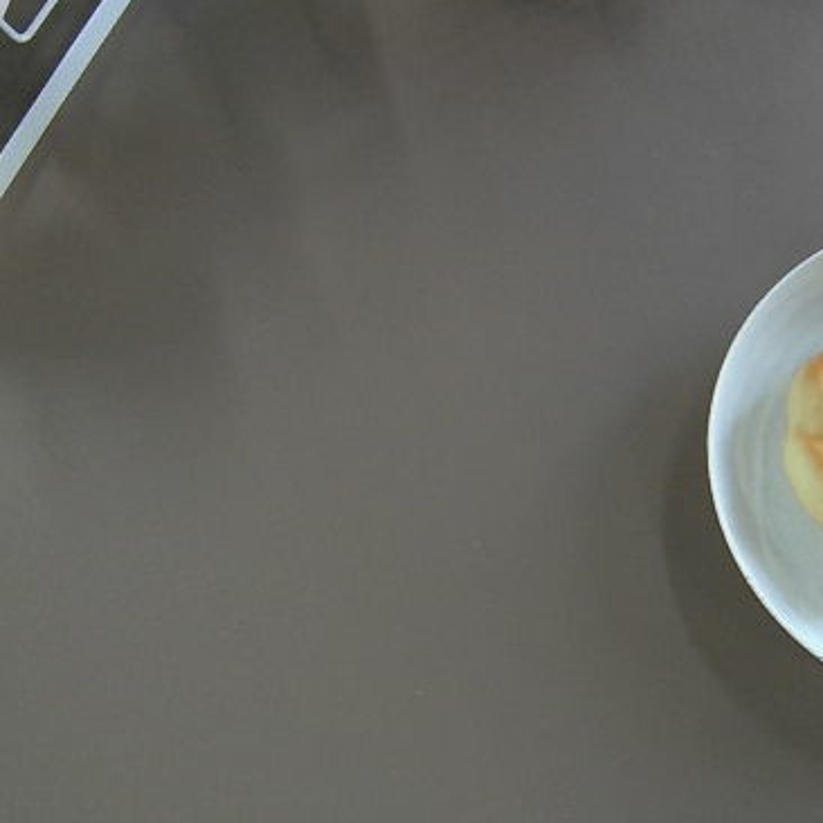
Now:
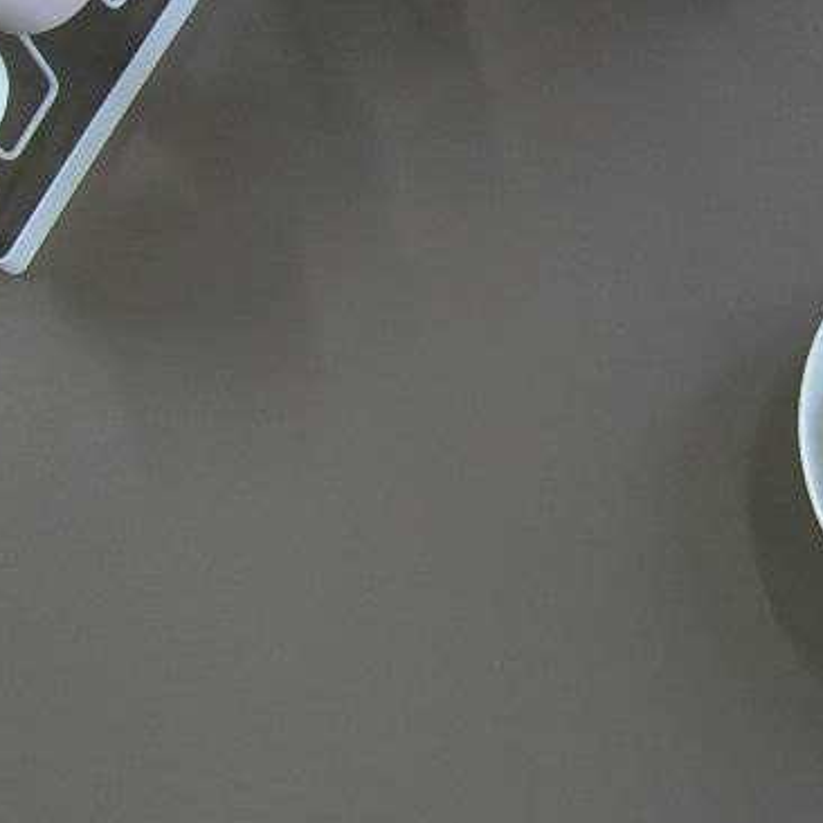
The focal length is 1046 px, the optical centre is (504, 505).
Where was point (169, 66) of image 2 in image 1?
[81, 100]
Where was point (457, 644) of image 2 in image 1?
[376, 676]
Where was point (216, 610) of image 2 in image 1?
[131, 648]
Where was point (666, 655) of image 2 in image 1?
[584, 682]
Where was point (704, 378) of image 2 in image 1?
[618, 407]
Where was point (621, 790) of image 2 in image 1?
[541, 818]
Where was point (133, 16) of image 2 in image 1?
[41, 51]
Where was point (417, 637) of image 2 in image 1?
[335, 670]
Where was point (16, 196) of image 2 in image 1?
out of view
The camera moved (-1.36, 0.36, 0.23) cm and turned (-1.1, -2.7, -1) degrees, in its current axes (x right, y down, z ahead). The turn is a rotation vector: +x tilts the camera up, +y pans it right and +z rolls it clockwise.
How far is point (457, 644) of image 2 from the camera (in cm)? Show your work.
In image 1: (376, 676)
Lens distortion: small
Corrected for the turn = (376, 676) rotated by (1.1, 2.7, 1) degrees = (423, 653)
Shift in x = 423 - 457 = -34 px
Pixels from centre = 423 - 504 = -81 px
Depth = (focal length × move right - pixels from centre × move ahead) / shift = (1046 × (-1.36) - (-81) × 0.23) / (-34) = (-1422.56 - (-18.63)) / (-34) = -1403.93 / (-34) = 41.3 cm
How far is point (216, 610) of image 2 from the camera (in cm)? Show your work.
In image 1: (131, 648)
Lens distortion: small
Corrected for the turn = (131, 648) rotated by (1.1, 2.7, 1) degrees = (184, 620)
Shift in x = 184 - 216 = -32 px
Pixels from centre = 184 - 504 = -320 px
Depth = (focal length × move right - pixels from centre × move ahead) / shift = (1046 × (-1.36) - (-320) × 0.23) / (-32) = (-1422.56 - (-73.6)) / (-32) = -1348.96 / (-32) = 42.2 cm
